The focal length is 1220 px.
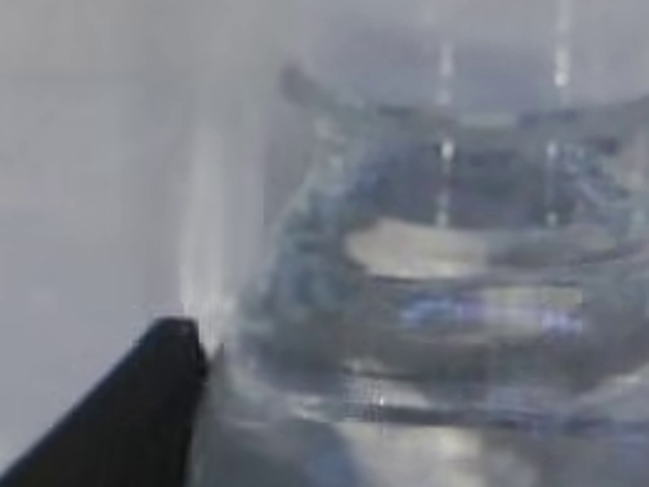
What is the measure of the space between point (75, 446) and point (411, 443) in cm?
2.5

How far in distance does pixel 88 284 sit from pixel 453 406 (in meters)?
0.060

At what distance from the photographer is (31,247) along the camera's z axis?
140mm

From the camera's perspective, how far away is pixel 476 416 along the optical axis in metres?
0.094

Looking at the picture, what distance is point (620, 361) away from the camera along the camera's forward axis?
0.316 ft

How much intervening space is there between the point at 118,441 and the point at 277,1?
2.01 inches

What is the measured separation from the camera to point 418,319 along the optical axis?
97 mm

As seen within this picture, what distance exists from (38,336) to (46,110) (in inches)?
1.06

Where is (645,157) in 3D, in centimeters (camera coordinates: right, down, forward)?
(3.5, -0.9, 13.1)

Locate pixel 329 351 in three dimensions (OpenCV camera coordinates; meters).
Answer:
(0.000, 0.008, 0.098)

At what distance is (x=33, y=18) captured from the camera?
0.130 meters

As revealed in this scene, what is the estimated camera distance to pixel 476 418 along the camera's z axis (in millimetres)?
94

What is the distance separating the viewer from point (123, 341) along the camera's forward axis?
144mm

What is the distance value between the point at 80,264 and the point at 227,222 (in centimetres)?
1.7

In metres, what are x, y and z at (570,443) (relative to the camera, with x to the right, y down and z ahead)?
(0.019, 0.015, 0.094)

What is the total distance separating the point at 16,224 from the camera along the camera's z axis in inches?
5.49

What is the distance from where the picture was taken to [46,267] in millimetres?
141
